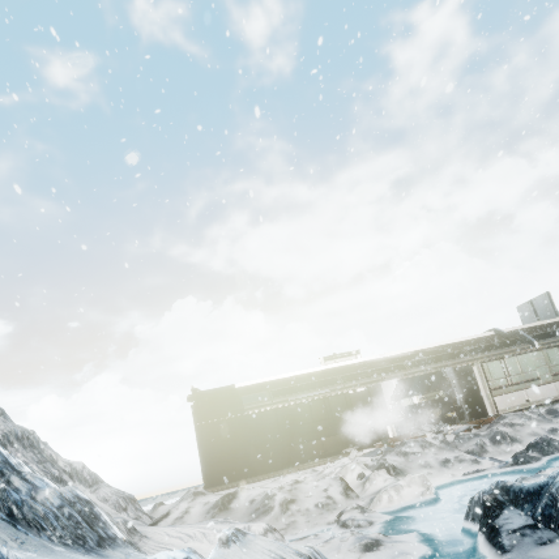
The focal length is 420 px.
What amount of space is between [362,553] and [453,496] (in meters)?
5.51

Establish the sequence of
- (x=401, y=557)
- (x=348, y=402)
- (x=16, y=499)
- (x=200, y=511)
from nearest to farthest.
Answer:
(x=401, y=557) < (x=16, y=499) < (x=200, y=511) < (x=348, y=402)

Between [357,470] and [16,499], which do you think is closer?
[16,499]

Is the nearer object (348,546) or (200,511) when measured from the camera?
(348,546)

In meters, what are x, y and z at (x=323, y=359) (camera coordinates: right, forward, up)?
(2.78, 25.53, -5.24)

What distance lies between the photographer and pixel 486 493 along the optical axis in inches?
296

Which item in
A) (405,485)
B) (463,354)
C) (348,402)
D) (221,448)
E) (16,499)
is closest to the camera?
(16,499)

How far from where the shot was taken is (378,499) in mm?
10910

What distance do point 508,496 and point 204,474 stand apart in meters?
13.2

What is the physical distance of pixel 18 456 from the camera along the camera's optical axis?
11.3 meters

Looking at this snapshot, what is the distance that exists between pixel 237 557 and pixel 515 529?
4787 mm

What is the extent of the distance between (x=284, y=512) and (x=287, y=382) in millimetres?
10358

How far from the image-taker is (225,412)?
18778 millimetres

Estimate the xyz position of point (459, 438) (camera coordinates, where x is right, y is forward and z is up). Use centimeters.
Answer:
(714, 1566, -641)

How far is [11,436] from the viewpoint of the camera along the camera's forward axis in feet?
38.4

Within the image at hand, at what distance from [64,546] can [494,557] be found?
22.8 ft

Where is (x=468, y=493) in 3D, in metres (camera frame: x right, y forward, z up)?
(5.55, 11.40, -6.35)

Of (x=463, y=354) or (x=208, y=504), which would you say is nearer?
(x=208, y=504)

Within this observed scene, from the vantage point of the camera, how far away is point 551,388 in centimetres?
2035

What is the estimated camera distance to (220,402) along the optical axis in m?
19.4

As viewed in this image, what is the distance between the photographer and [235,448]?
58.1ft

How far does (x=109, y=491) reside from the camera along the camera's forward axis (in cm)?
1264

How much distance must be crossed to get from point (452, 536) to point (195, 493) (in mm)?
9120
